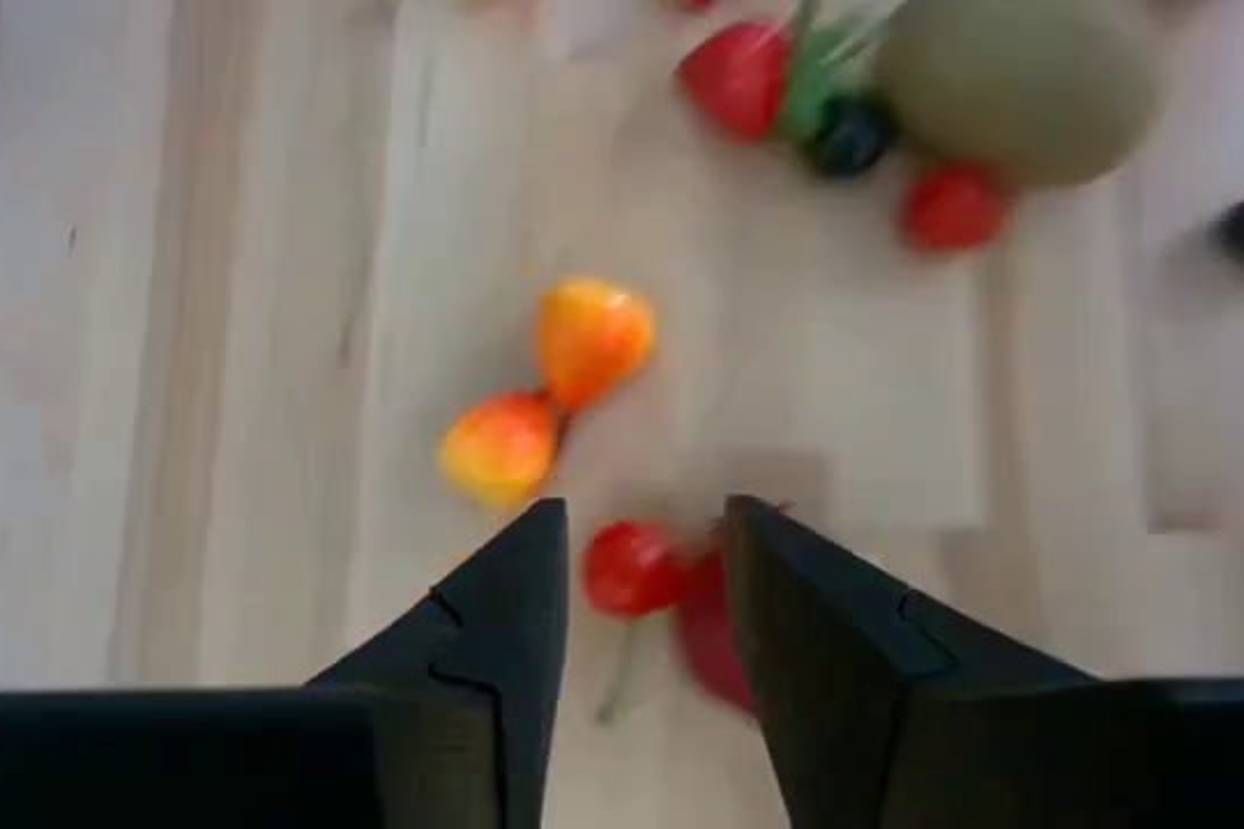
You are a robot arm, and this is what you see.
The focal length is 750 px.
Turning the picture a quarter turn counterclockwise, is the dark red round fruit at pixel (632,567) then below or above the kiwi?
=> below
Rotate this image 180 degrees: would the kiwi then appear lower than the red cherry at pixel (954,208)?
=> yes
If the aim is to nudge the kiwi so it ends up further from the dark red round fruit at pixel (632,567), should the gripper contact the kiwi on its right or left side from the camera's perspective?
=> left
